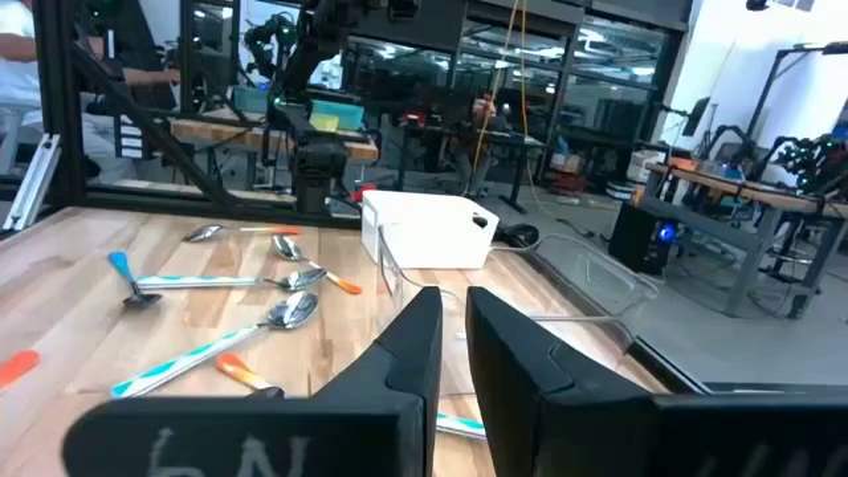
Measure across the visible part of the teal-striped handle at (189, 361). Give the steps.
True span: about 12.2 cm
Endpoints: (114, 397), (261, 327)
Span in the image = sqrt((261 - 114)^2 + (397 - 327)^2) = 163 px
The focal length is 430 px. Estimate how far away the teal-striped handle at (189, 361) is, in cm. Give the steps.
Distance = focal length * true span / span in the image = 430 * 12.2 / 163 = 32.2 cm
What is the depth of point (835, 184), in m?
2.756
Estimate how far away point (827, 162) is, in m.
2.824
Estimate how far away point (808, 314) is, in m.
2.961
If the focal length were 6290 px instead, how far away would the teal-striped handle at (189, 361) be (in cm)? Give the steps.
Distance = focal length * true span / span in the image = 6290 * 12.2 / 163 = 470.8 cm
